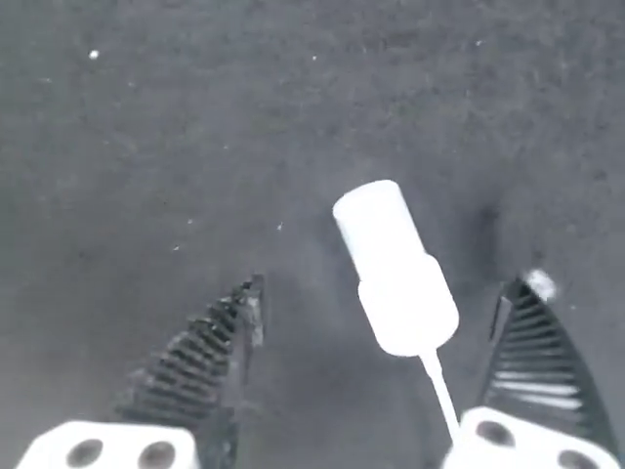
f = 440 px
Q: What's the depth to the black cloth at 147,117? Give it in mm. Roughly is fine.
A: 109 millimetres.
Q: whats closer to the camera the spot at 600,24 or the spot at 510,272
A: The spot at 600,24.
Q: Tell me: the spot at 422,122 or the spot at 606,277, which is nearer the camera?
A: The spot at 422,122.
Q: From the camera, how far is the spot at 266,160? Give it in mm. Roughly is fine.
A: 113 millimetres.
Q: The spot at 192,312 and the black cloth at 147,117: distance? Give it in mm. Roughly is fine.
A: 60 millimetres.
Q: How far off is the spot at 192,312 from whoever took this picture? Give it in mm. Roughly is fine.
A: 137 millimetres.
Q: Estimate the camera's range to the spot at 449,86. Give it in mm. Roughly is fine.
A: 104 millimetres.
